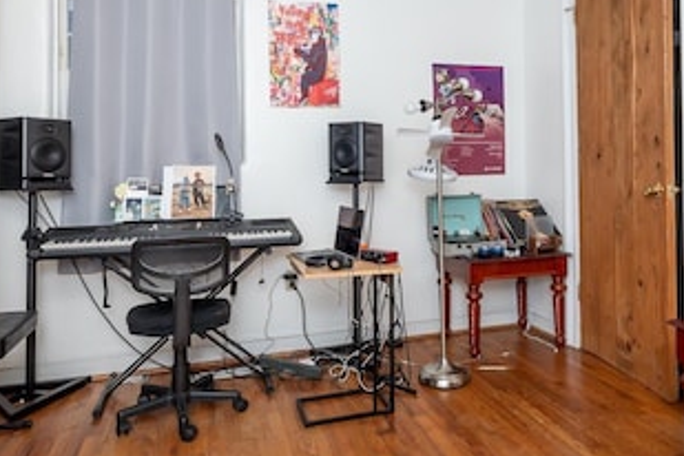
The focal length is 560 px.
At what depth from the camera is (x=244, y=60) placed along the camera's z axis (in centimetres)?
330

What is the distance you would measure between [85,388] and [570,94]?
317 cm

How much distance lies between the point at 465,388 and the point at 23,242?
7.85ft

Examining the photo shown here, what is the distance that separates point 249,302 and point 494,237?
60.7 inches

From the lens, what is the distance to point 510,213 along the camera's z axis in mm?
3492

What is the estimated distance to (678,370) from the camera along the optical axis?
8.42 feet

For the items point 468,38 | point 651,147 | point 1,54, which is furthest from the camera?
point 468,38

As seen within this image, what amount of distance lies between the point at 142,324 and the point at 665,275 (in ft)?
7.89

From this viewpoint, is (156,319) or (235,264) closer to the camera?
(156,319)

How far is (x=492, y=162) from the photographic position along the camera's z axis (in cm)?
376

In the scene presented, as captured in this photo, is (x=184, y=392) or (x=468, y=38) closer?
(x=184, y=392)

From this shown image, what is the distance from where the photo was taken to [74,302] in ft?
10.7

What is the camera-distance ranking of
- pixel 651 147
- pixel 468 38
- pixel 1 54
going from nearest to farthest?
pixel 651 147 < pixel 1 54 < pixel 468 38

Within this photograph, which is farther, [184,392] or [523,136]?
[523,136]

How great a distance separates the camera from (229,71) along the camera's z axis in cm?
321

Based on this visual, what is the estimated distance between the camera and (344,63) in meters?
3.43

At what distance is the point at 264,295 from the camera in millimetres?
3476

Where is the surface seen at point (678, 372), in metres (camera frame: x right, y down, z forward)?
(1.57, 0.66, 2.57)

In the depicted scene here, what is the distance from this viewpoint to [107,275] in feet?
10.7

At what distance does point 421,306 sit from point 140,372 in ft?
5.51

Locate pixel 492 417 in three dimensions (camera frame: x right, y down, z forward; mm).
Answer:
(692, 826, 2598)

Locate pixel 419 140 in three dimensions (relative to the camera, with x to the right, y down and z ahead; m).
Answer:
(0.53, -0.60, 3.65)

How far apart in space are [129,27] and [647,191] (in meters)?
2.84
